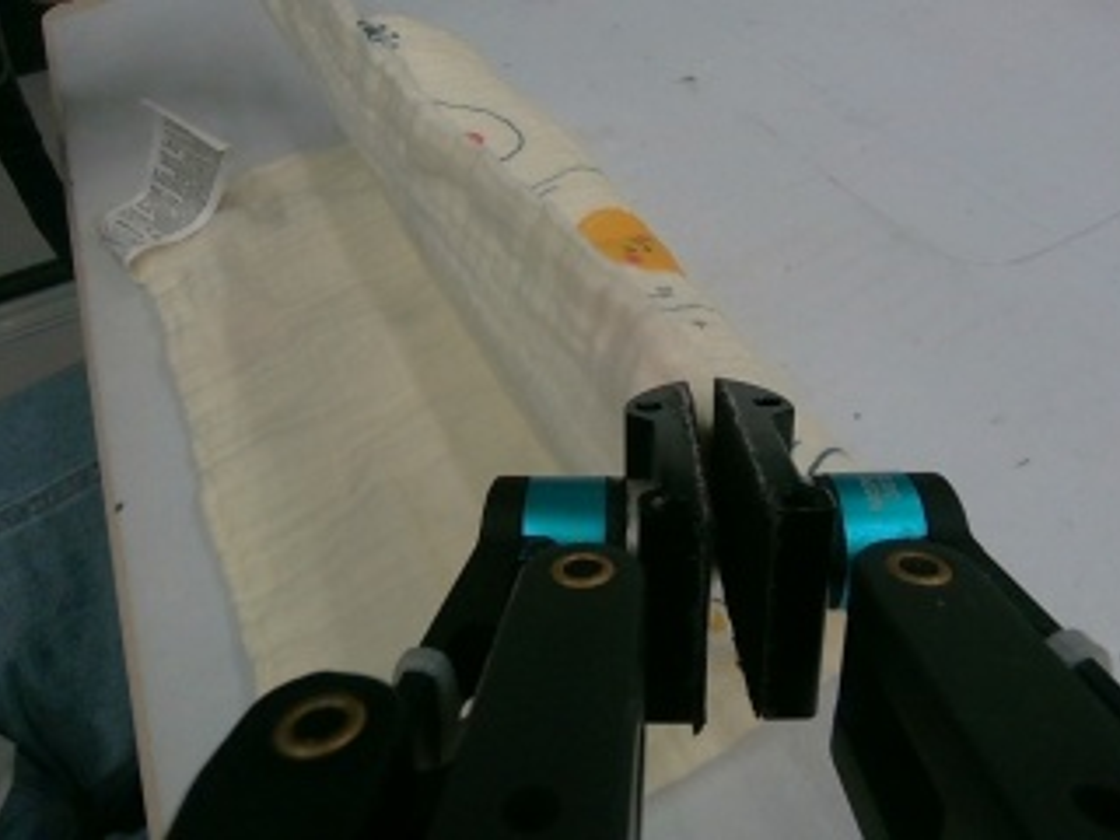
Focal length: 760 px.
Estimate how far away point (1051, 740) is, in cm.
5.0
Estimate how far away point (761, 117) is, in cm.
31.1
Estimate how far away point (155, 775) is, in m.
0.173
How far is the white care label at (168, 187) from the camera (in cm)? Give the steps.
Real span ≈ 4.9 cm
Opposite edges: (147, 246), (190, 128)
Apparent span = √((190 − 147)² + (246 − 128)²) = 126 px
Distance from the camera = focal length × real span / apparent span = 760 × 4.9 / 126 = 29.6 cm
